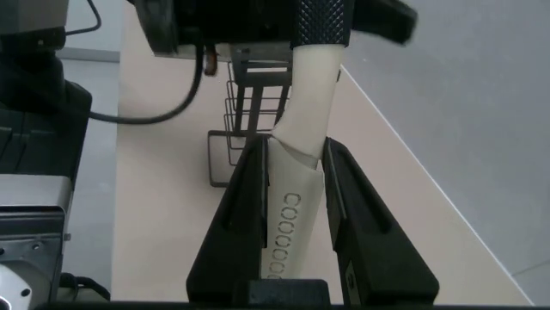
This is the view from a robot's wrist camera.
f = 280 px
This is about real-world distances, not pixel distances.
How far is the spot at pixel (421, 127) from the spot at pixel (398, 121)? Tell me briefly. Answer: It's about 64 mm.
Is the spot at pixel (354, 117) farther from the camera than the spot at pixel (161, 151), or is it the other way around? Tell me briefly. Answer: The spot at pixel (354, 117) is more distant.
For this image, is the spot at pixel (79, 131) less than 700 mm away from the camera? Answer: Yes.
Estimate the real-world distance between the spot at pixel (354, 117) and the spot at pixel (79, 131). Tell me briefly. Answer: My estimate is 583 mm.
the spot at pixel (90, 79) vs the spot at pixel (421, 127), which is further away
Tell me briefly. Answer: That would be the spot at pixel (90, 79).
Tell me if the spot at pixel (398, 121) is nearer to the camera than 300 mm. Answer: No.
